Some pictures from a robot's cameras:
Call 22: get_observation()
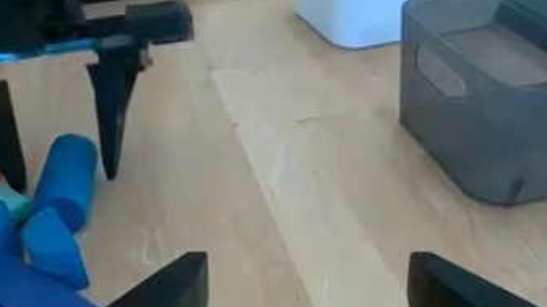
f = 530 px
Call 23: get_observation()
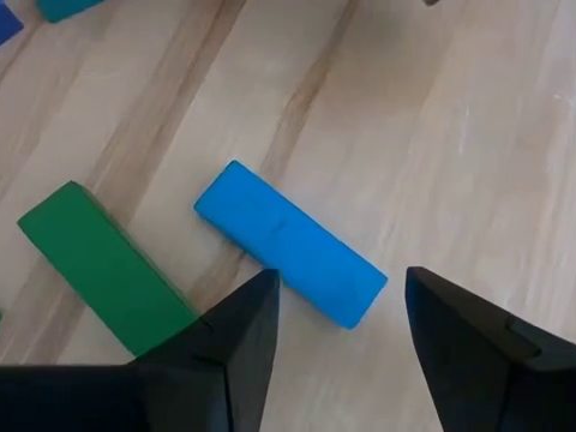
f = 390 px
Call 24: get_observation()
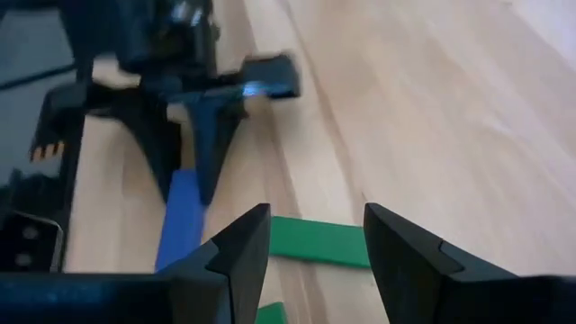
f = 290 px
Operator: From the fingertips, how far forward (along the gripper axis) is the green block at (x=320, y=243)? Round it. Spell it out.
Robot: Six centimetres.
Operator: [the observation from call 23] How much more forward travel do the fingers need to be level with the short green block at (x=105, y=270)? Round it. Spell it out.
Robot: Two centimetres.
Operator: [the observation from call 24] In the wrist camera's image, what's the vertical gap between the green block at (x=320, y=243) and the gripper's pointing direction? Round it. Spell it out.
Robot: Five centimetres down.
